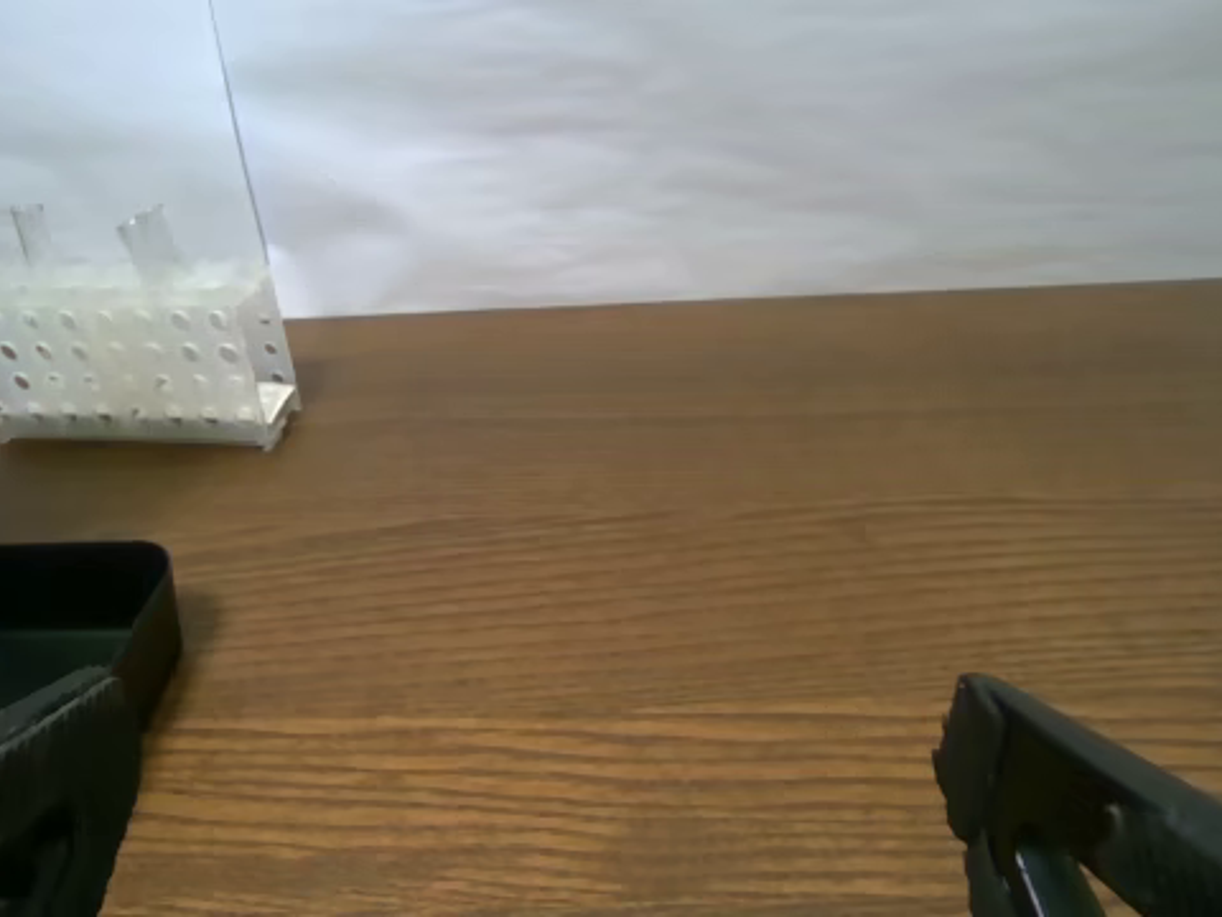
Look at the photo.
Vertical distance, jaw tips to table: 165 mm.
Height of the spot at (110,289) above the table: 90 mm.
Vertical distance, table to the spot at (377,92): 154 mm.
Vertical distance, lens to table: 245 mm.
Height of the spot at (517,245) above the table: 46 mm.
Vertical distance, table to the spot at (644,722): 0 mm.
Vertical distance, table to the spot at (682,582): 0 mm.
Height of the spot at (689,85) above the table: 148 mm.
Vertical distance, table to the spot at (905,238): 40 mm.
